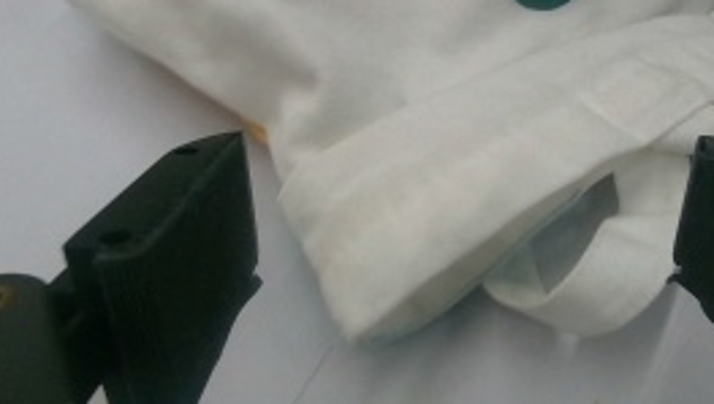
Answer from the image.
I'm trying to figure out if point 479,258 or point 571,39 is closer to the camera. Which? The closer one is point 479,258.
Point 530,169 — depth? Roughly 16.0 cm.
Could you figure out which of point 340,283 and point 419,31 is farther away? Point 419,31 is more distant.
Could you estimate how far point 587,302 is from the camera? Estimated at 15.5 cm.
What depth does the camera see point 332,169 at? I'd say 17.4 cm.
